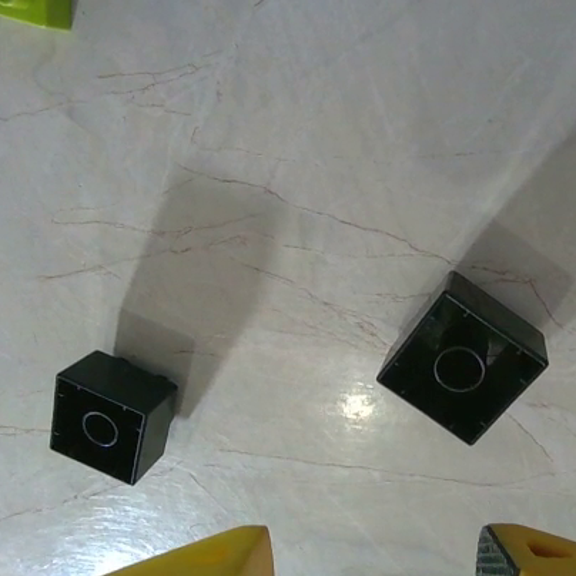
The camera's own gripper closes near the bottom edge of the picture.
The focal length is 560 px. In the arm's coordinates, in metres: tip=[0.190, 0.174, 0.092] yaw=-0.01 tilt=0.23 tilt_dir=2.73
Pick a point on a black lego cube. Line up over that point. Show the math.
Black lego cube: pixel (469, 355)
Spot straight below the gripper: (422, 396)
Gap right in the picture ≈ 0.012 m
Gap up in the picture ≈ 0.012 m
Picture right, in the arm's axes = (cos(yaw), sin(yaw)) = (cos(-0.01), sin(-0.01)) = (1.000, -0.010)
Picture up, in the arm's axes = (-sin(yaw), cos(yaw)) = (0.010, 1.000)
Move = gap right × picture right + gap up × picture up = 0.012 × (1.000, -0.010) + 0.012 × (0.010, 1.000) = (0.012, 0.012) m
New position = tip + move = (0.190, 0.174) + (0.012, 0.012) = (0.202, 0.186) m
Length of the move = √(0.012² + 0.012²) = 0.017 m
Already lined up (within 0.02 m)? 0.017 < 0.02, so yes
